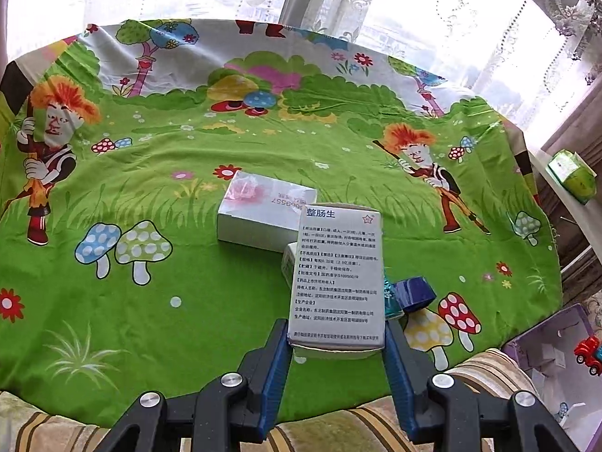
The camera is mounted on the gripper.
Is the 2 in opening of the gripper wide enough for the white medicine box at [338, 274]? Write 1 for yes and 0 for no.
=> 1
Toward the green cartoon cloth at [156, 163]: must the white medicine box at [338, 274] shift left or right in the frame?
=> Left
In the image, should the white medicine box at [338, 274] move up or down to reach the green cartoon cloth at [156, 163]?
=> Up
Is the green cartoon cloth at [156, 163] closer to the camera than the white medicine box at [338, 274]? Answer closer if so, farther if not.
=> Farther
